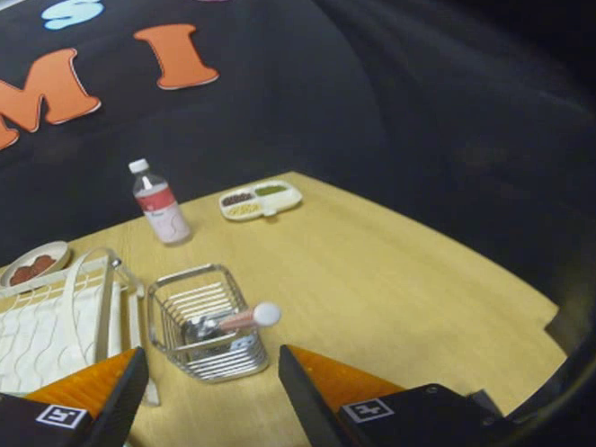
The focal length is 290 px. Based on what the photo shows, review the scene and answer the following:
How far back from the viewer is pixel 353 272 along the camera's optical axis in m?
0.35

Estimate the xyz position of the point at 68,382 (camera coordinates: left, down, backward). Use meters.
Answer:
(0.085, 0.073, -0.073)

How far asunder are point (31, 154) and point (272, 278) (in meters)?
0.63

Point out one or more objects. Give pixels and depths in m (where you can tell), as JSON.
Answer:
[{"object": "table", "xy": [380, 295], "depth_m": 0.309}, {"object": "dish rack", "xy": [22, 335], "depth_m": 0.246}, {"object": "wire basket", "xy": [206, 323]}]

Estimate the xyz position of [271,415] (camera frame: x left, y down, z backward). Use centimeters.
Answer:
(0.8, 17.2, -18.7)

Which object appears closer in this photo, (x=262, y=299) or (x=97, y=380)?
(x=97, y=380)

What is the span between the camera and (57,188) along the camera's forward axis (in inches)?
20.14

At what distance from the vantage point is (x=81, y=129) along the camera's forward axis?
0.50 meters

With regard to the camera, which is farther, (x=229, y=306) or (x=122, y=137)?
(x=122, y=137)

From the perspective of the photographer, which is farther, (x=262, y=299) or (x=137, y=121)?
(x=137, y=121)

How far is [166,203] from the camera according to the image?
412mm

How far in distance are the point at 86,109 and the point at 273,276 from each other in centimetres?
58.1

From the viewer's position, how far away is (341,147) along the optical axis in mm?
773

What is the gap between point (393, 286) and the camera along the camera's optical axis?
32.0cm

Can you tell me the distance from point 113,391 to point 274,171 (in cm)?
69.0

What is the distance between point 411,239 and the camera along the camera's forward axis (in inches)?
15.71

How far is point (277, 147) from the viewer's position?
2.328 ft

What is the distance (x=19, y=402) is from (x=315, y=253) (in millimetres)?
372
